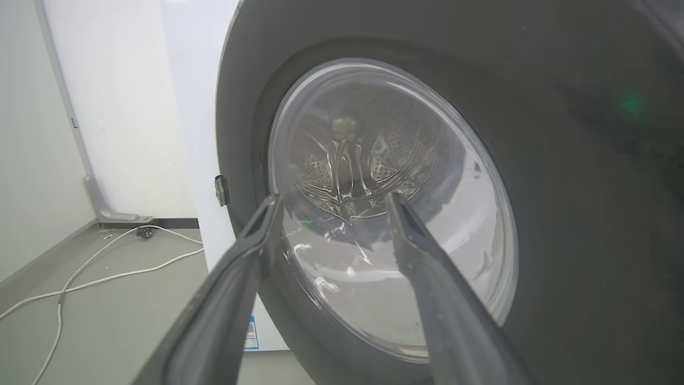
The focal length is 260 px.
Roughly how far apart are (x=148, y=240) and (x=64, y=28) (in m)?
0.80

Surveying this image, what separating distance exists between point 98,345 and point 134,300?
0.509 feet

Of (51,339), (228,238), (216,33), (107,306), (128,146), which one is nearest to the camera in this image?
(216,33)

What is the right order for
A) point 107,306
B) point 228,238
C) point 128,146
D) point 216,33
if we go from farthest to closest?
point 128,146
point 107,306
point 228,238
point 216,33

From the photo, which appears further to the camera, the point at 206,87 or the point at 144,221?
the point at 144,221

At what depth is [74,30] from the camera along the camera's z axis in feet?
2.67

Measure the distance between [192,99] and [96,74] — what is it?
0.84 metres

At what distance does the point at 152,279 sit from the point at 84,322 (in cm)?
19.9

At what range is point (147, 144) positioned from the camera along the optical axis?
0.99 metres

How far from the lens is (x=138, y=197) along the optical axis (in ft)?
3.55

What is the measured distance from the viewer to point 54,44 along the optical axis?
0.82 meters

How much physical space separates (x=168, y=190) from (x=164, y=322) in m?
0.56

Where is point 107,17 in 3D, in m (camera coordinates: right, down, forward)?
(-0.755, -0.550, 0.804)

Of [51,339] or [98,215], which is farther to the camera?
[98,215]

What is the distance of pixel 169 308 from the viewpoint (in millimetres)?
762

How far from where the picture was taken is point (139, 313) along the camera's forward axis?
0.74 metres

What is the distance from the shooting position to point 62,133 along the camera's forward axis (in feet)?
2.94

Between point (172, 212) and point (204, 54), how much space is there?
976 millimetres

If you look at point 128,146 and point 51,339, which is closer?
point 51,339

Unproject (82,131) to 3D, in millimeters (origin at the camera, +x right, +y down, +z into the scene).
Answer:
(-975, -207, 954)

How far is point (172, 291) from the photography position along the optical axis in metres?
0.82

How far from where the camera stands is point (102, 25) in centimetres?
81.3

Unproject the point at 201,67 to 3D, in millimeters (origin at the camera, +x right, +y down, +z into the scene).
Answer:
(-195, -168, 365)
